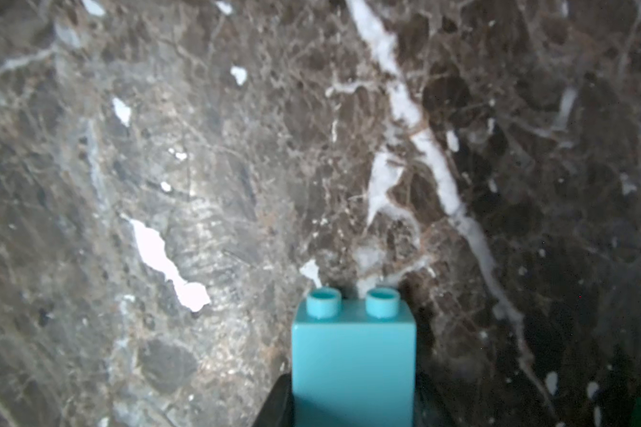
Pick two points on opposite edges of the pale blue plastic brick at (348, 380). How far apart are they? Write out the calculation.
Actual span ≈ 3.1 cm
Edges: (292, 380), (414, 380)
Span in pixels = 414 − 292 = 122 px
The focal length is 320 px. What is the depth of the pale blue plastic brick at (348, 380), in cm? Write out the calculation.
Depth = focal length × actual span / span in pixels = 320 × 3.1 / 122 = 8.1 cm
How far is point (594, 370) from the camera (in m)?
0.101
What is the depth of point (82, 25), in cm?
8.7
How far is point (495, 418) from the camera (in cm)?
10.2
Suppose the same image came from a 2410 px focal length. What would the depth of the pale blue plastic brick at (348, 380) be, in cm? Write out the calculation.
Depth = focal length × actual span / span in pixels = 2410 × 3.1 / 122 = 61.2 cm
